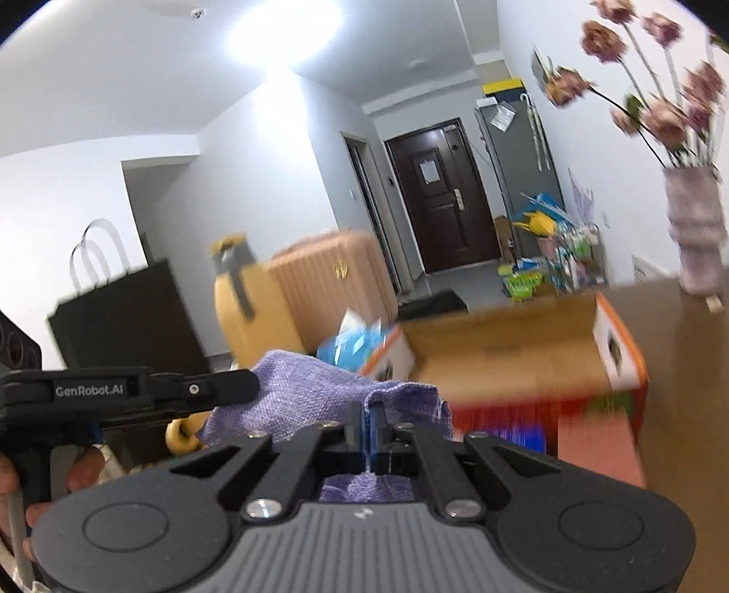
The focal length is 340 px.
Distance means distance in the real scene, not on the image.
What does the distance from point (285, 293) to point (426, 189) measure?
4.415 m

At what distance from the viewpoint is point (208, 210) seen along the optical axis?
3303 mm

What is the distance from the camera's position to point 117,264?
2.235m

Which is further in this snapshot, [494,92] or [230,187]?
[230,187]

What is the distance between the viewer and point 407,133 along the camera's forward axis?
4.289 m

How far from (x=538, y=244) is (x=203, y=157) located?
3.528 metres

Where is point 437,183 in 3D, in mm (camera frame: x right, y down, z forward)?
(1013, -2085, 4451)

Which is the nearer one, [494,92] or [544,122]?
[544,122]

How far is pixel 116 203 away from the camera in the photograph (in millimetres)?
2238

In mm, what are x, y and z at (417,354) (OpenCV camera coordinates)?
(86, 41, 566)

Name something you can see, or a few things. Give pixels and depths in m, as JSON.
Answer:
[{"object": "open cardboard box", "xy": [501, 360], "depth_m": 0.481}]

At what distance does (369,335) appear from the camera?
0.587 m

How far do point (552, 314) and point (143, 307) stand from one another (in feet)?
2.237

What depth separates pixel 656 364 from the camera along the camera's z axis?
316mm

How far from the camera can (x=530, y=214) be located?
2463mm

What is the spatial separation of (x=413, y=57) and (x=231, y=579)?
4190 millimetres

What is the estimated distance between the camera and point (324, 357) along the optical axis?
610mm

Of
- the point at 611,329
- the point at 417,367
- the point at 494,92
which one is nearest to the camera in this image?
the point at 611,329
